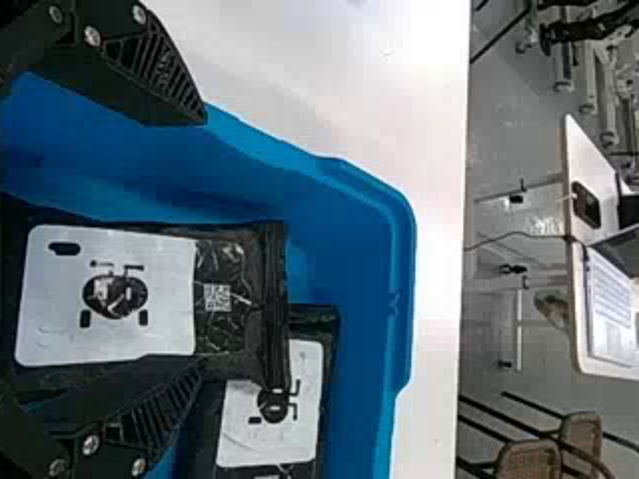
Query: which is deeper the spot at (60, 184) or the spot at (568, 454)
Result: spot at (568, 454)
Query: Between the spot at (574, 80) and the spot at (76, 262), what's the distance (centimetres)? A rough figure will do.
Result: 393
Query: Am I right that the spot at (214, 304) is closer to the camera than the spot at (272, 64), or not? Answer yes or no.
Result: Yes.
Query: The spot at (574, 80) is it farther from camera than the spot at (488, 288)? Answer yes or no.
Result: Yes.
